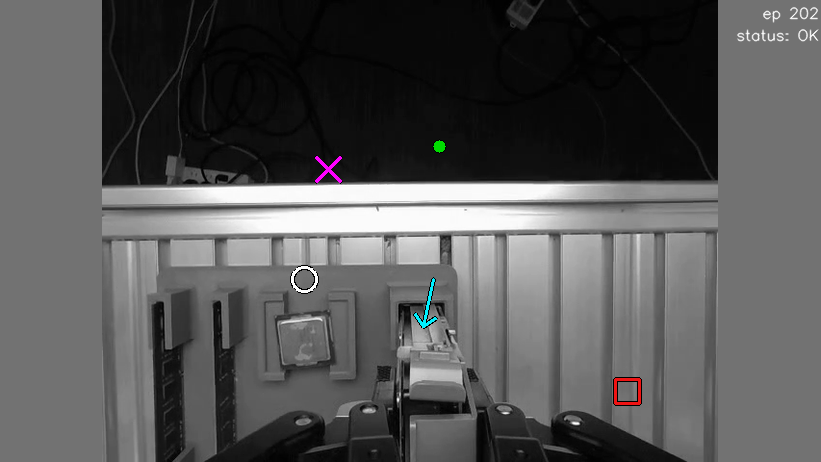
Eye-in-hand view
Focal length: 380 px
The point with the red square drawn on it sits two hundred eighty-three millimetres from the camera.
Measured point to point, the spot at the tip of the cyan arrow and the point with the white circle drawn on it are one hundred ten millimetres apart.
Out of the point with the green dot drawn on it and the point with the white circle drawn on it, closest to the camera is the point with the white circle drawn on it.
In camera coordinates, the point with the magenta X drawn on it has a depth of one thousand ninety-four millimetres.
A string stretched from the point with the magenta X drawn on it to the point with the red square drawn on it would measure nine hundred fifty-three millimetres.
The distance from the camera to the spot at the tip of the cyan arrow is one hundred eighty-seven millimetres.
